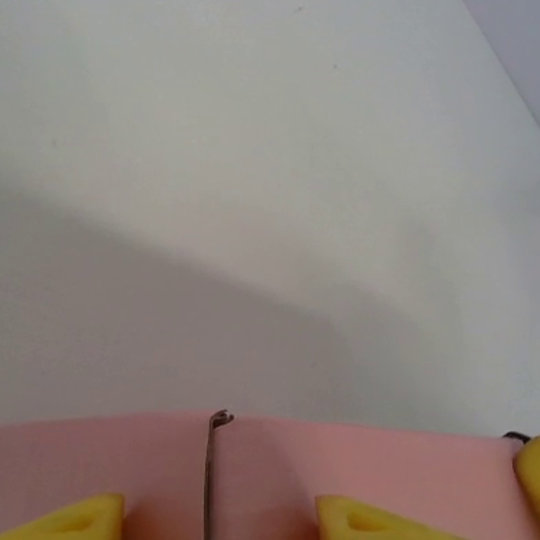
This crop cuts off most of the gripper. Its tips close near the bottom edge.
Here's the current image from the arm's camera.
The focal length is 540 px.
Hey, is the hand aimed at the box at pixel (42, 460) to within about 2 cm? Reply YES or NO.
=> NO
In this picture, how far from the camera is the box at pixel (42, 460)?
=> Around 12.5 cm
